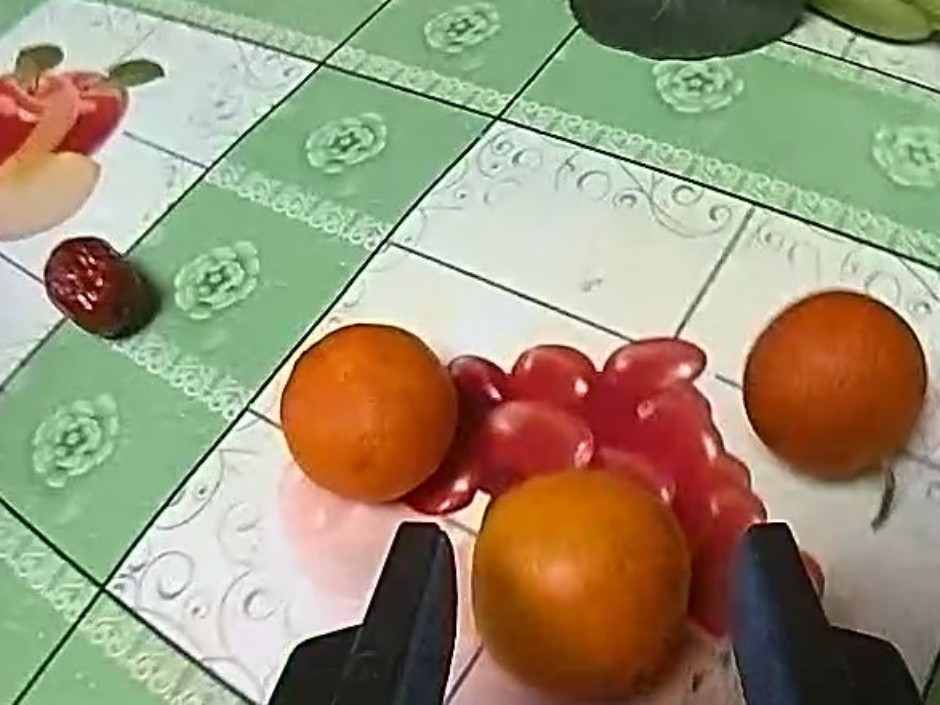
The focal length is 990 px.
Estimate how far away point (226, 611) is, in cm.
16.1
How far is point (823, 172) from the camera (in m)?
0.221
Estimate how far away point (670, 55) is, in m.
0.251
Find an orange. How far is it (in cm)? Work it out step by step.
Position in the image: (369, 399)
Endpoints: (296, 463), (440, 361)
Span in pixels = √((440 - 296)² + (463 - 361)²) = 176 px
True span ≈ 3.0 cm
Depth = focal length × true span / span in pixels = 990 × 3.0 / 176 = 16.9 cm
